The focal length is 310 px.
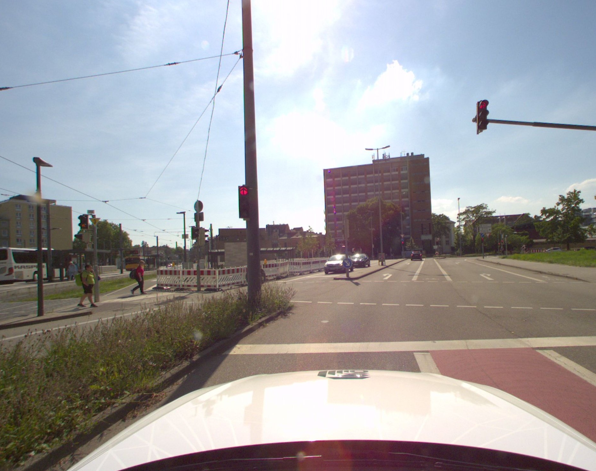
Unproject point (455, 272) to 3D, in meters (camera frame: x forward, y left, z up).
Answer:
(20.10, -11.00, -2.53)

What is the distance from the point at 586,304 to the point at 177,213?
21.7 meters

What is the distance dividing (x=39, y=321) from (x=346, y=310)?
8518 mm

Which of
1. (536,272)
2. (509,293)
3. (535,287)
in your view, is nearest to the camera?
(509,293)

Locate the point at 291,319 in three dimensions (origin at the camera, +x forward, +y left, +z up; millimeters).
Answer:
(7081, 104, -1906)

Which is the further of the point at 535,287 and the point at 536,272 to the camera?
the point at 536,272

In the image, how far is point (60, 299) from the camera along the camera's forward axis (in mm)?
16431

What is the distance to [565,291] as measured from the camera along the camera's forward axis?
9.89m

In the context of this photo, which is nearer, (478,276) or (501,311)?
(501,311)

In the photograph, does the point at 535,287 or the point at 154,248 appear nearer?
the point at 535,287

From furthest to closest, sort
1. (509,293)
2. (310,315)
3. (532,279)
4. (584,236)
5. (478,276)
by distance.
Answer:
(584,236), (478,276), (532,279), (509,293), (310,315)

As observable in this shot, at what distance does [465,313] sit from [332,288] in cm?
697

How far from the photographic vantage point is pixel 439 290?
37.5 ft

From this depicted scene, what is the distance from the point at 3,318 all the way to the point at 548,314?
51.4ft

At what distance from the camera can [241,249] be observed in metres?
26.5

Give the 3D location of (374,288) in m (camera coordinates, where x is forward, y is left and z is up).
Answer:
(12.97, -3.38, -2.25)

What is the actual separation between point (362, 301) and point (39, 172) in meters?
10.5

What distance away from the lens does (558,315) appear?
624cm

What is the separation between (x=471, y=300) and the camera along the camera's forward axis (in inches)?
344

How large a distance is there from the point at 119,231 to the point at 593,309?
52.4m

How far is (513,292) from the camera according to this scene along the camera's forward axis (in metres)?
9.99

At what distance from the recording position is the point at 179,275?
56.6ft

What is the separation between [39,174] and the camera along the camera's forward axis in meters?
10.5
